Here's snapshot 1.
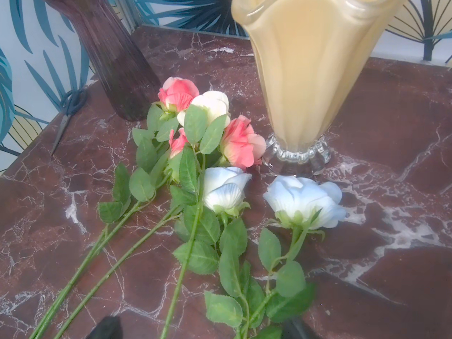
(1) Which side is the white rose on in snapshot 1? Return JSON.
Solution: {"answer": "right"}
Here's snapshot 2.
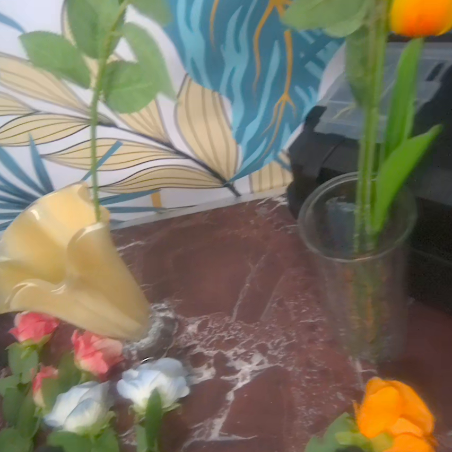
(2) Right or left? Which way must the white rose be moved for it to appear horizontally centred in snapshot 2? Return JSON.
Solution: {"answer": "right"}
